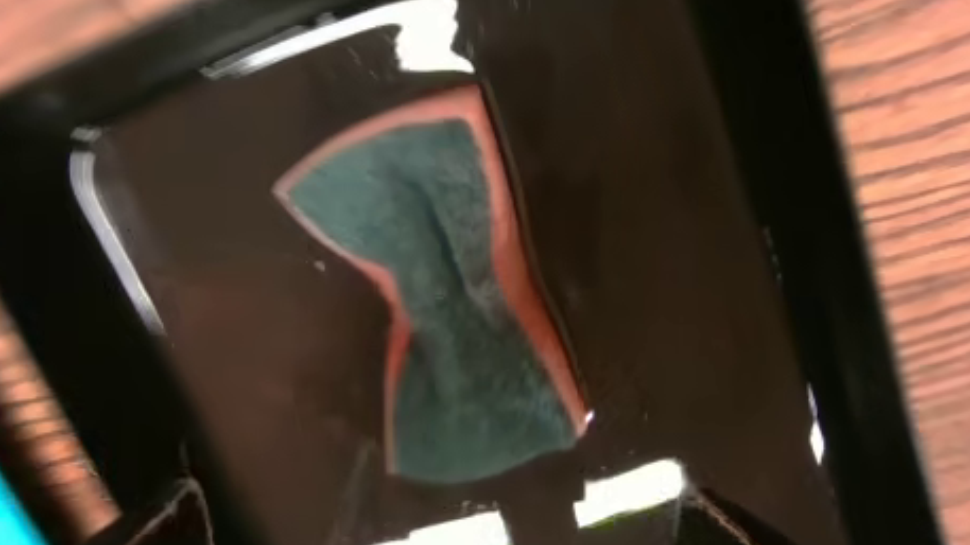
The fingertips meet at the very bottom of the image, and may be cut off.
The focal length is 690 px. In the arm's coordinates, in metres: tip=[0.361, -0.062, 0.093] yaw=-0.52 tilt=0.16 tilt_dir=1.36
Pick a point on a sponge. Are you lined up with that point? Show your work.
Sponge: at (393, 194)
Going straight down, the gripper lands at: (456, 298)
Error right in the picture ≈ -0.018 m
Error up in the picture ≈ 0.029 m
Picture right, in the arm's axes = (cos(yaw), sin(yaw)) = (cos(-0.52), sin(-0.52)) = (0.868, -0.497)
Picture up, in the arm's axes = (-sin(yaw), cos(yaw)) = (0.497, 0.868)
Move = error right * picture right + error up * picture up = -0.018 * (0.868, -0.497) + 0.029 * (0.497, 0.868) = (-0.001, 0.034) m
Target = tip + move = (0.361, -0.062) + (-0.001, 0.034) = (0.360, -0.028) m
Distance to move = sqrt((-0.001)^2 + 0.034^2) = 0.034 m
Lined up (within 0.02 m)? 0.034 >= 0.02, so no
